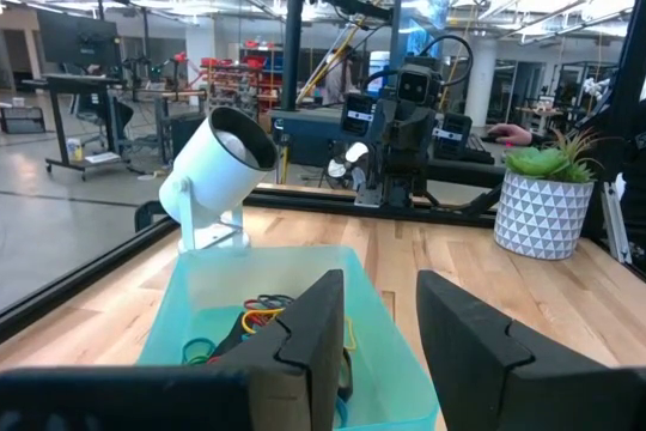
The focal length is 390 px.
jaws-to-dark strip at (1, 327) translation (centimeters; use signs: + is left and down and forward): +33.0, +16.0, +20.2
